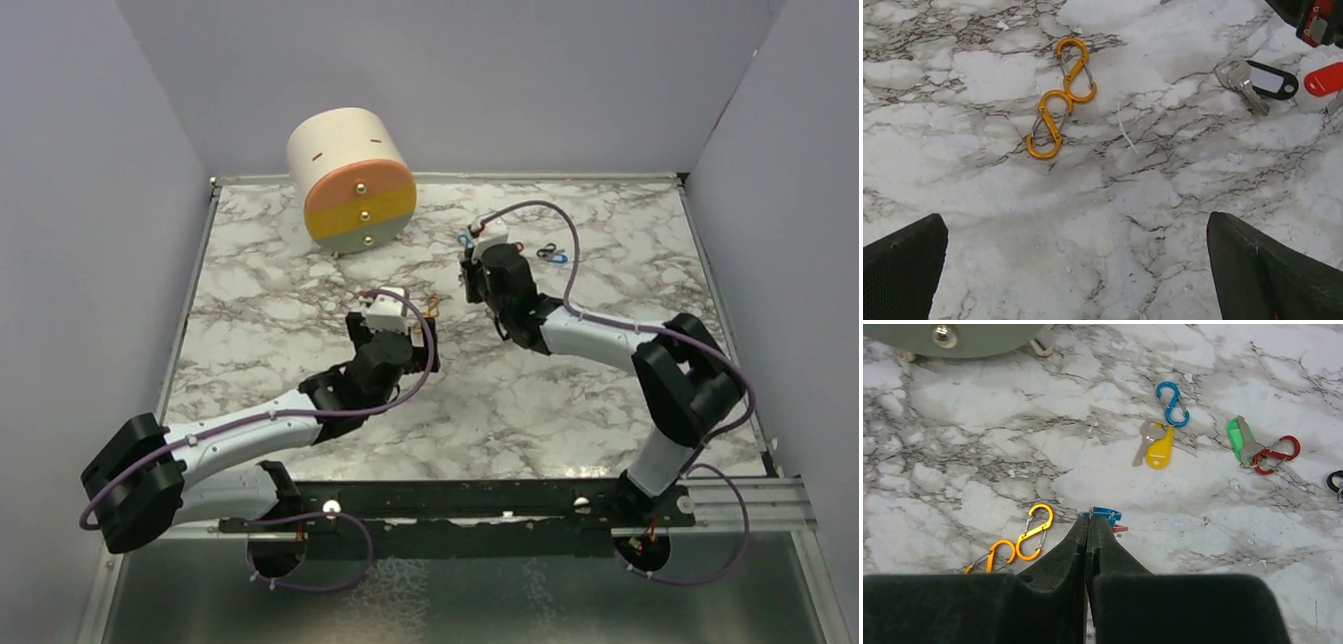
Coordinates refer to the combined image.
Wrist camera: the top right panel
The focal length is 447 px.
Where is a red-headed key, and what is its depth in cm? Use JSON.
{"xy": [1328, 77], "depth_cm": 35.5}
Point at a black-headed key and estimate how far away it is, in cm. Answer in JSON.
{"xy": [1263, 78], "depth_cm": 33.3}
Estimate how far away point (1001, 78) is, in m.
0.31
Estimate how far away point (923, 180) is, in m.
0.28
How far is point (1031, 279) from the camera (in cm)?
26.7
